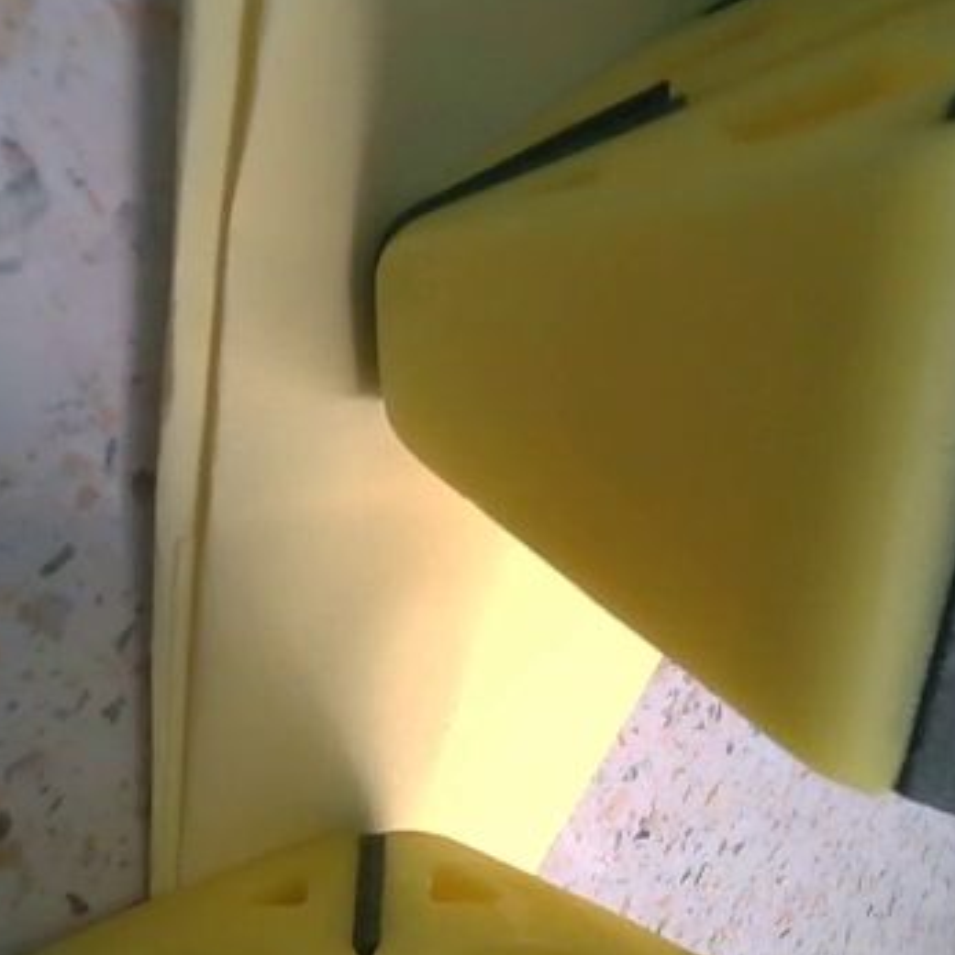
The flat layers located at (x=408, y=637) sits 0.9 in from the gripper's fingertips.
